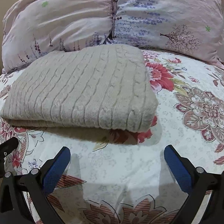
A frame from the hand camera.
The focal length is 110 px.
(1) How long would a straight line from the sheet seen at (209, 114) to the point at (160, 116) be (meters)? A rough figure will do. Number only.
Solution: 0.10
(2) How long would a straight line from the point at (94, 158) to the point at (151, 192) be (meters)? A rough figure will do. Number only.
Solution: 0.07
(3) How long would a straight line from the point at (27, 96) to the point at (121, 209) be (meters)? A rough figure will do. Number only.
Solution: 0.17
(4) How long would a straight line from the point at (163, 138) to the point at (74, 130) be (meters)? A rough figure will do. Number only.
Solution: 0.11
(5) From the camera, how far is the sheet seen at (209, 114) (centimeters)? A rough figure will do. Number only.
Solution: 14
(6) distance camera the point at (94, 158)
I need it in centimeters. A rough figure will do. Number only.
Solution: 11
